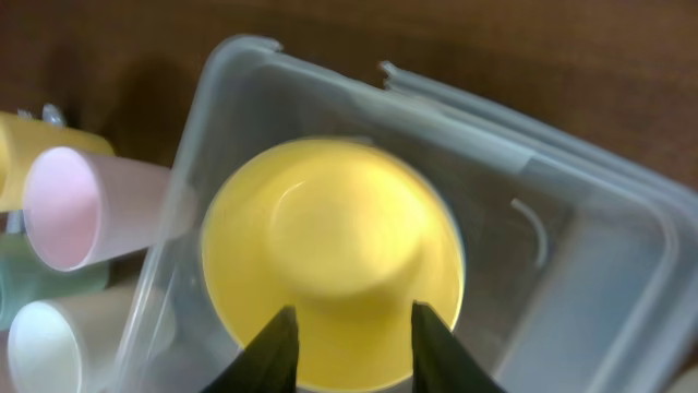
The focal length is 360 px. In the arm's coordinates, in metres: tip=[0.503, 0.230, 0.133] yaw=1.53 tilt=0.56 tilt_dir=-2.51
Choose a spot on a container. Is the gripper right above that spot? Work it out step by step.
Container: pixel (575, 325)
Where the gripper would land: (401, 273)
Gap right in the image ~ 0.080 m
Gap up in the image ~ -0.035 m
Image right, in the arm's axes = (cos(yaw), sin(yaw)) = (cos(1.53), sin(1.53)) = (0.041, 0.999)
Image up, in the arm's axes = (-sin(yaw), cos(yaw)) = (-0.999, 0.041)
Move = gap right * image right + gap up * image up = 0.080 * (0.041, 0.999) + (-0.035) * (-0.999, 0.041) = (0.038, 0.078) m
Goal = tip + move = (0.503, 0.230) + (0.038, 0.078) = (0.541, 0.308) m
Distance to move = sqrt(0.038**2 + 0.078**2) = 0.087 m
Lined up (within 0.02 m)? 0.087 >= 0.02, so no
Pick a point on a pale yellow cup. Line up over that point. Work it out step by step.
Pale yellow cup: pixel (29, 135)
Where the gripper would land: (401, 273)
Gap right in the image ~ -0.270 m
Gap up in the image ~ 0.076 m
Image right, in the arm's axes = (cos(yaw), sin(yaw)) = (cos(1.53), sin(1.53)) = (0.041, 0.999)
Image up, in the arm's axes = (-sin(yaw), cos(yaw)) = (-0.999, 0.041)
Move = gap right * image right + gap up * image up = -0.270 * (0.041, 0.999) + 0.076 * (-0.999, 0.041) = (-0.087, -0.267) m
Goal = tip + move = (0.503, 0.230) + (-0.087, -0.267) = (0.416, -0.037) m
Distance to move = sqrt((-0.087)**2 + (-0.267)**2) = 0.281 m
Lined up before the move (within 0.02 m)? 0.281 >= 0.02, so no
